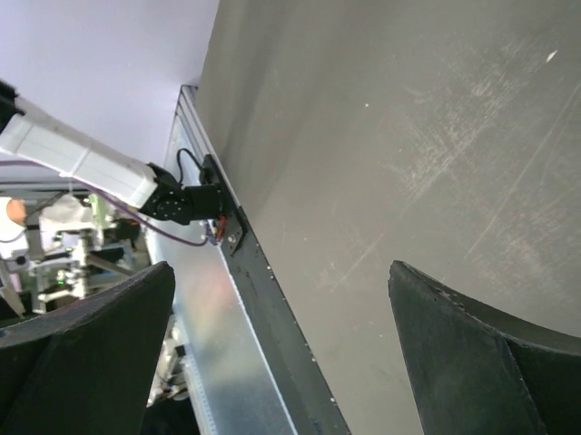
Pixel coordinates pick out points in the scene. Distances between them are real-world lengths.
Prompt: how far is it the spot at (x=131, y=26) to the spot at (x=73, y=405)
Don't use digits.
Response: twenty-nine inches

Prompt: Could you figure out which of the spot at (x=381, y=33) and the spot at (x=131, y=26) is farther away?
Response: the spot at (x=131, y=26)

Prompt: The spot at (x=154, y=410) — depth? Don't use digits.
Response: forty-five inches

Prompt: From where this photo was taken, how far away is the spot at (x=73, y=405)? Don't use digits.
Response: three inches

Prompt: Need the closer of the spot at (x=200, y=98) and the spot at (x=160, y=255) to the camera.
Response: the spot at (x=200, y=98)

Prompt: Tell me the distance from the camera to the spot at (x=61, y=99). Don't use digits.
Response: twenty-eight inches

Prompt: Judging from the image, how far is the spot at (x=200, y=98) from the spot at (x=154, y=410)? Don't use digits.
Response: forty inches

